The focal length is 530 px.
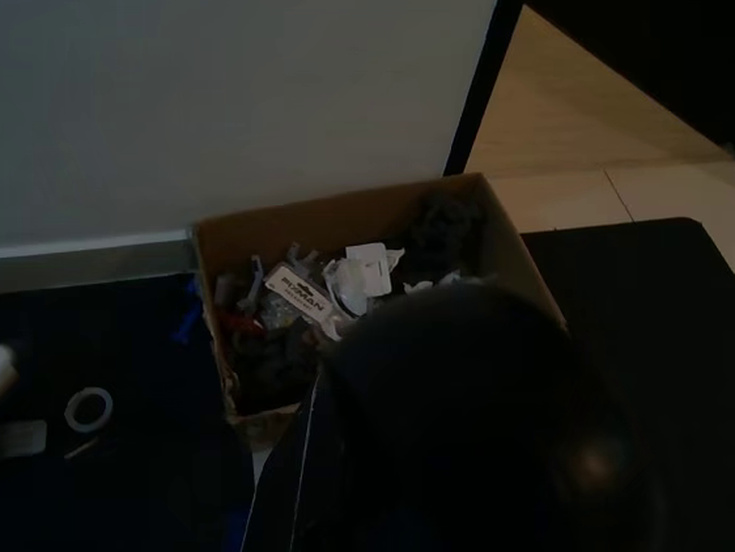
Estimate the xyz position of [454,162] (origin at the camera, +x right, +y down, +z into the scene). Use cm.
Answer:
(11.0, -14.4, 67.5)

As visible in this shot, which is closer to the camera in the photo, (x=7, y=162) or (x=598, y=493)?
(x=598, y=493)

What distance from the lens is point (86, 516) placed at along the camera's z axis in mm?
589

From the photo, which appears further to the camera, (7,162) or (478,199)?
(478,199)

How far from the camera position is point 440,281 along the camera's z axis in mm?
707

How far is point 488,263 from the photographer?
0.72m

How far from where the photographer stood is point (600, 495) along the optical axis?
7.8 cm

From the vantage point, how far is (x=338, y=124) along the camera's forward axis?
0.58 m

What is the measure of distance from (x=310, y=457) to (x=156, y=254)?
68.5cm

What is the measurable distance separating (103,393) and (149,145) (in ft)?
1.02

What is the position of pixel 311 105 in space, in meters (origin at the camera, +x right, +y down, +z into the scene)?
(-0.059, -0.179, 0.554)

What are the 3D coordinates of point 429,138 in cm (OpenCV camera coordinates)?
(7.3, -16.4, 62.8)

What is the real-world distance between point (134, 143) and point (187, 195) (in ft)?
0.32

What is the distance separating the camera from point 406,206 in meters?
0.71

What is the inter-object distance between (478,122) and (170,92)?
1.120ft

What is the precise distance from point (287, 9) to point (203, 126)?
156mm

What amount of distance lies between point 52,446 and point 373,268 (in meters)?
0.43

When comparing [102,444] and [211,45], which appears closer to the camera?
[211,45]

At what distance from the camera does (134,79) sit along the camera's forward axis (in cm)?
48.8

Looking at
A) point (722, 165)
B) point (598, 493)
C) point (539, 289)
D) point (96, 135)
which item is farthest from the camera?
point (722, 165)

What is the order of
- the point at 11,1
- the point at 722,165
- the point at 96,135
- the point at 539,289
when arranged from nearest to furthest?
1. the point at 11,1
2. the point at 96,135
3. the point at 539,289
4. the point at 722,165

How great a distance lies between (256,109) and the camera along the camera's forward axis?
0.55 meters

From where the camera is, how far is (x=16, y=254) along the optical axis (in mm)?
652
